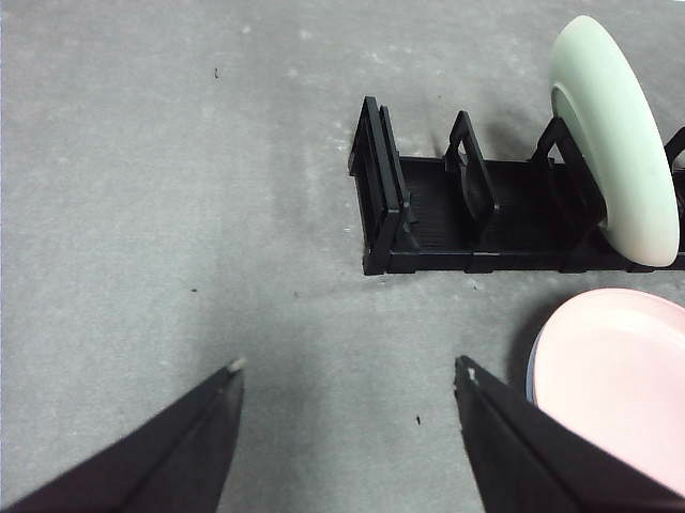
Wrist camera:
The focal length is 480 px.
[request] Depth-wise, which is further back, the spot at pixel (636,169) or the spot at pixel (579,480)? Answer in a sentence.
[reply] The spot at pixel (636,169) is the farther one.
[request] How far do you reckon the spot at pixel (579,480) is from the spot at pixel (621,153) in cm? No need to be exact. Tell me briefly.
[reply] Close to 29 centimetres.
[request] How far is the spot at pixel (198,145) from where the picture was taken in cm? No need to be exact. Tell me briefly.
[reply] 43 centimetres from the camera.
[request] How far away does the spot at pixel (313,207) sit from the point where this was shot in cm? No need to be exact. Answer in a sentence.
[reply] That's 41 centimetres.
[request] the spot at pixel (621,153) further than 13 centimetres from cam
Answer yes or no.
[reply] Yes.
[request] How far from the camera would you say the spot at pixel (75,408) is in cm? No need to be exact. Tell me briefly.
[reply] 29 centimetres or so.
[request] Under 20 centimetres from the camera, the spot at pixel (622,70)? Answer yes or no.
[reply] No.
